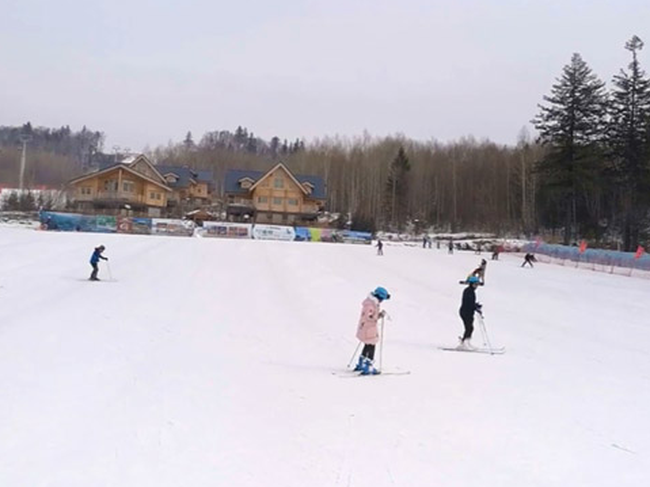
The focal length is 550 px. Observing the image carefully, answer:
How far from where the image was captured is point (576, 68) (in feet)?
189

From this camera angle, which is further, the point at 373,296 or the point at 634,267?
the point at 634,267

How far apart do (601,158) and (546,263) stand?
15817mm

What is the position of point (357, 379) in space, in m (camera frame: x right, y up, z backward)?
(0.59, -2.50, -10.22)

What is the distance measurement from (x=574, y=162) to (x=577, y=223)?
14944mm

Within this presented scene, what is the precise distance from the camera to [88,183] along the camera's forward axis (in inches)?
2870

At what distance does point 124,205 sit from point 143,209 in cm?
441

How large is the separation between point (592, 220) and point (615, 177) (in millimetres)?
8625

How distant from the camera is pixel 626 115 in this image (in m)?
55.0

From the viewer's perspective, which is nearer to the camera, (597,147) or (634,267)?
(634,267)

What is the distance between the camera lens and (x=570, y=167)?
55294mm

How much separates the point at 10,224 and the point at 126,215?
19.9m

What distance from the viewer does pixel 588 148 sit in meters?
54.6

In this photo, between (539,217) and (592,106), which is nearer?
(592,106)

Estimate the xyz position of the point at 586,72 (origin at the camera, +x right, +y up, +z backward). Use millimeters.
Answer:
(26473, 17336, -57279)

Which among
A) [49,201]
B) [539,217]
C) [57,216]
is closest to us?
[57,216]

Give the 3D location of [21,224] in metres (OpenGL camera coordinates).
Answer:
(-30.83, 1.92, -54.49)

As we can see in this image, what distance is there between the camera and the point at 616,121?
5582 centimetres

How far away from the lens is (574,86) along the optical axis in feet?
187

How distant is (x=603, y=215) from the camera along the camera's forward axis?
70419mm

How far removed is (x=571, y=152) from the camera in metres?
55.5

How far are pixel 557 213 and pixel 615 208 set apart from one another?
10.5 meters

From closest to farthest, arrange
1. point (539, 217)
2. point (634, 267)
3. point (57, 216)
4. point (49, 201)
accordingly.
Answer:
point (634, 267) < point (57, 216) < point (49, 201) < point (539, 217)
